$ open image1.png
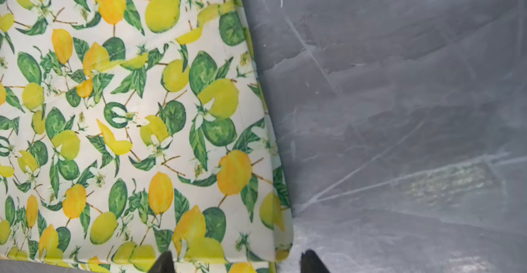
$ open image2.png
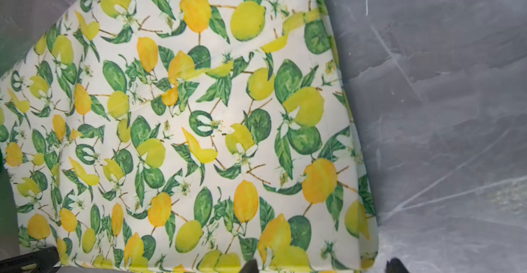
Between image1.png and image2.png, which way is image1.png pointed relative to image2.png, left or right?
right

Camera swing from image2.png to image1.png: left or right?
right

